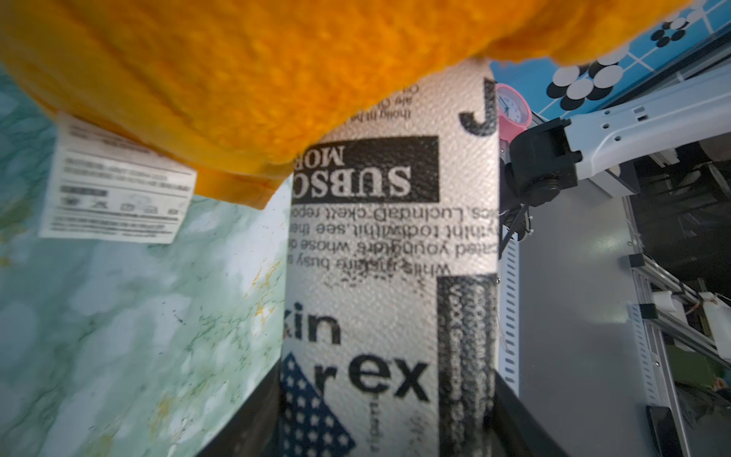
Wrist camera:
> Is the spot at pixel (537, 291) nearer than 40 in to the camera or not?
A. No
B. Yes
B
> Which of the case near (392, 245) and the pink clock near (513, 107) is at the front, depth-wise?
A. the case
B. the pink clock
A
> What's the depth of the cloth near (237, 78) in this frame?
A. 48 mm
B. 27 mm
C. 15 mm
A
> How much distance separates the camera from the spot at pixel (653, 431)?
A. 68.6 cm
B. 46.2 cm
B
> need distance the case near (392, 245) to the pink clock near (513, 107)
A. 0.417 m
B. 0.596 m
B
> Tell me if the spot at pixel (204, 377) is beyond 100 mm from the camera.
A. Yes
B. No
A
